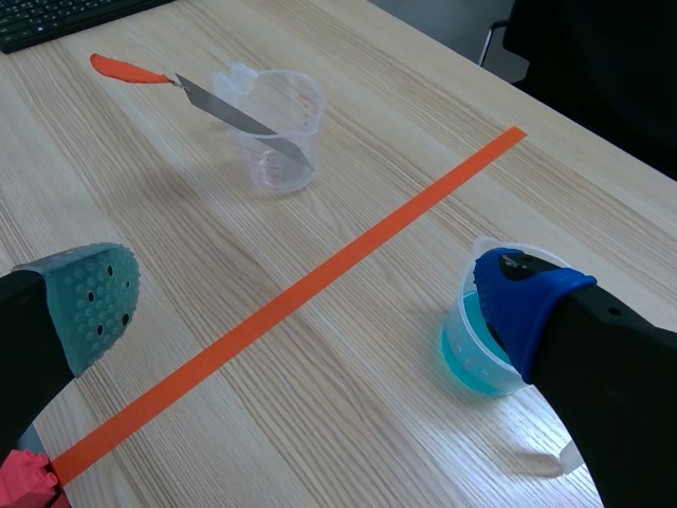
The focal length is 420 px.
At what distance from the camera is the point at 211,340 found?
332 mm

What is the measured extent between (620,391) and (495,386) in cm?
23.5

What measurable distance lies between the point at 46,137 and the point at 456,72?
0.493m

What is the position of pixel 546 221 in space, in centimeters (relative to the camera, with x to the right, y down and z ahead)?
(19.9, -3.0, 40.7)

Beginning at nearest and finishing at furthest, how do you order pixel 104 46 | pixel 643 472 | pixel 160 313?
pixel 643 472, pixel 160 313, pixel 104 46

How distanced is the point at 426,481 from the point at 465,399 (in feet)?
0.214

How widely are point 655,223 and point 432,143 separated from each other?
23.8 centimetres

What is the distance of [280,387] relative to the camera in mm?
314

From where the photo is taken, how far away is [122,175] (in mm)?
423

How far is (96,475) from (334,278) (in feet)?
0.734

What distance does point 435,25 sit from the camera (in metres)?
0.883

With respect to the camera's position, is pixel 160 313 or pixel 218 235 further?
pixel 218 235

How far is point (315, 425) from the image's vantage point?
0.300 m

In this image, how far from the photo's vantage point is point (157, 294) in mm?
353

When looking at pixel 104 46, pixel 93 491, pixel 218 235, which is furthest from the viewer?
pixel 104 46

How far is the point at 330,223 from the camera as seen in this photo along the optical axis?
398mm

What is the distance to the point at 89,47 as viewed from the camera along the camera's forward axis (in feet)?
1.774

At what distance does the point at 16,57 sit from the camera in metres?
0.523

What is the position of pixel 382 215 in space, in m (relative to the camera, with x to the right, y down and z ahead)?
(0.036, -0.035, 0.405)

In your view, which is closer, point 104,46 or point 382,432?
point 382,432

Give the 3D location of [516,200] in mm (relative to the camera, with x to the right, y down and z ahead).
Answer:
(175, -52, 421)

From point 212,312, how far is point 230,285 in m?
0.028

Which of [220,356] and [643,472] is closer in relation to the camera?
[643,472]
